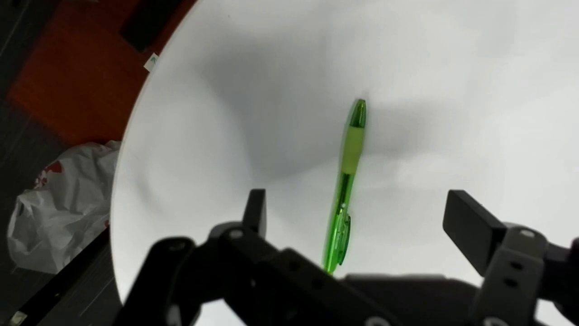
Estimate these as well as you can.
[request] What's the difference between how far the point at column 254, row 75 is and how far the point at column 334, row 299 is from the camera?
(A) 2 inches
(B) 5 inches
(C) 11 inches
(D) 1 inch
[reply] B
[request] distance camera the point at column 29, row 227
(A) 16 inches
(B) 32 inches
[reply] B
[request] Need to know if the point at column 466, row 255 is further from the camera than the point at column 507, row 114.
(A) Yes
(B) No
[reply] B
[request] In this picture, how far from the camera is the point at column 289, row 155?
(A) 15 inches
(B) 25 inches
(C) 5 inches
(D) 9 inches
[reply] D
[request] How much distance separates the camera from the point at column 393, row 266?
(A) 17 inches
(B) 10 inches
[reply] B
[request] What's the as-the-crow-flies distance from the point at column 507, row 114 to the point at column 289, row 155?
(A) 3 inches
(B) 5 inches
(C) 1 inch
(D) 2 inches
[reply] B
